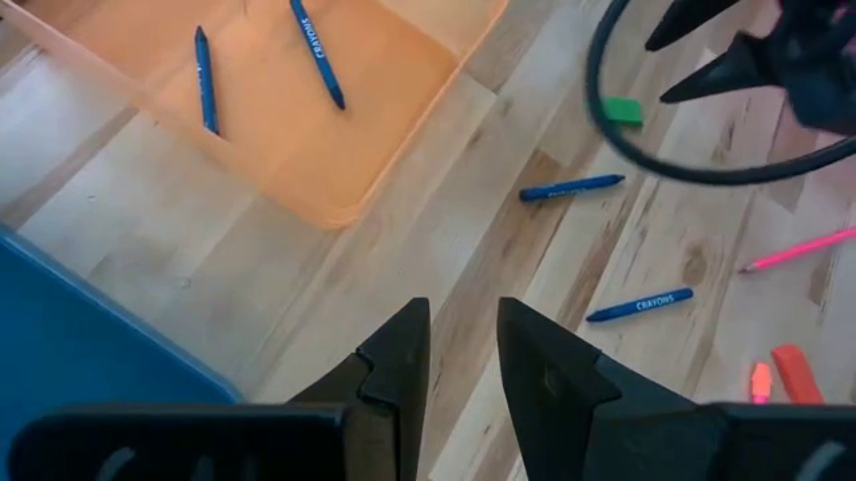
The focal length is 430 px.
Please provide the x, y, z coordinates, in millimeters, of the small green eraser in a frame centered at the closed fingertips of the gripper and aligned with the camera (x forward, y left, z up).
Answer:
234, -143, 128
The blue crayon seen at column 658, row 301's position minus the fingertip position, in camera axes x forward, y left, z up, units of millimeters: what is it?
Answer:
199, -153, -22
